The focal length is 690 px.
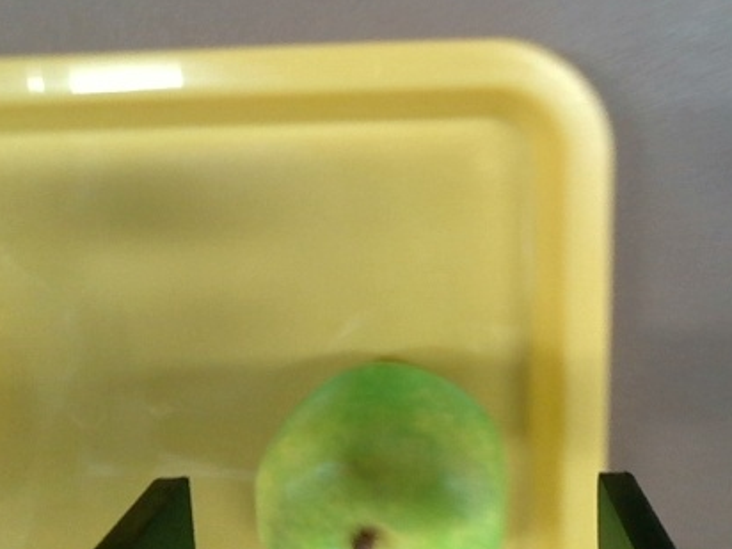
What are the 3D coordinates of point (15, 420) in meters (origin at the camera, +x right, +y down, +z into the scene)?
(-0.139, 0.058, 0.294)

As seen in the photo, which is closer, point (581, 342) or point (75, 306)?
point (581, 342)

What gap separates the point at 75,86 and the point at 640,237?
0.646 ft

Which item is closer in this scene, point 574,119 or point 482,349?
point 574,119

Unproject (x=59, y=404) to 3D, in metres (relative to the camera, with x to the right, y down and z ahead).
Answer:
(-0.120, 0.051, 0.289)

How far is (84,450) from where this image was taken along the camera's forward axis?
0.959 ft

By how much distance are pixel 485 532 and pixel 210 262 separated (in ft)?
0.448

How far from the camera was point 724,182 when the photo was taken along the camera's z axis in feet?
0.749

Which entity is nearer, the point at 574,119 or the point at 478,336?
the point at 574,119

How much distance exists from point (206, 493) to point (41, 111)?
15.7cm

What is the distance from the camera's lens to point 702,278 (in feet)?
0.780

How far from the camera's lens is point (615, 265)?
0.241m

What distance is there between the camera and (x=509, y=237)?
24.2cm

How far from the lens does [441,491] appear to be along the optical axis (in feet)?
0.666

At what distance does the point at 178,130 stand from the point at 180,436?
0.120m

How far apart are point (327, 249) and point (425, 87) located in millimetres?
74

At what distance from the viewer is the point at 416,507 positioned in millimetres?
202

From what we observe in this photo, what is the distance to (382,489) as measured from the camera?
202 millimetres

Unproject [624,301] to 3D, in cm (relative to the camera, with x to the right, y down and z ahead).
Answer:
(9.5, 1.0, 24.4)

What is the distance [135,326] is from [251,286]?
0.049m

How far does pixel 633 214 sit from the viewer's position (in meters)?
0.236

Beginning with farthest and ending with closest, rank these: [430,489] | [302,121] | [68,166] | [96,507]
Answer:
[96,507], [68,166], [302,121], [430,489]

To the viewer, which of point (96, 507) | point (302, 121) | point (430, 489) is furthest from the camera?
point (96, 507)
